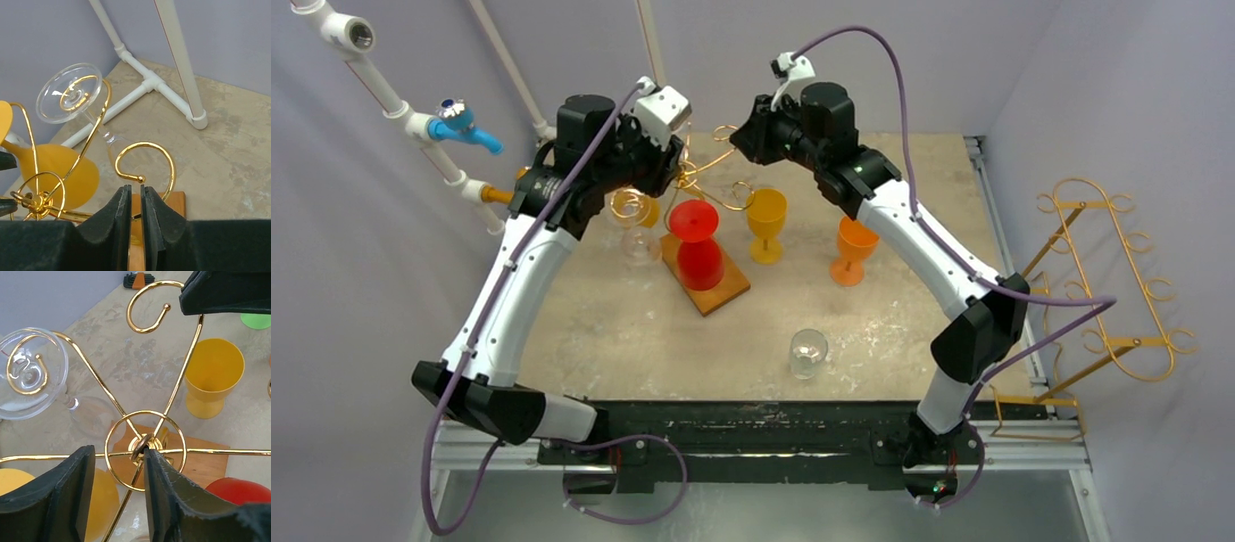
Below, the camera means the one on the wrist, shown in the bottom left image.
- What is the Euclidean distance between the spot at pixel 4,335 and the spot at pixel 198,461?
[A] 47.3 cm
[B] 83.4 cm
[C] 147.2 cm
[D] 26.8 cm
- [A]
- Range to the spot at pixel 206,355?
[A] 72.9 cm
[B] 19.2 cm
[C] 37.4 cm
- [C]
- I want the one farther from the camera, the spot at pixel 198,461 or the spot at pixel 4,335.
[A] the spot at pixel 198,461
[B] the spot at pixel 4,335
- [B]
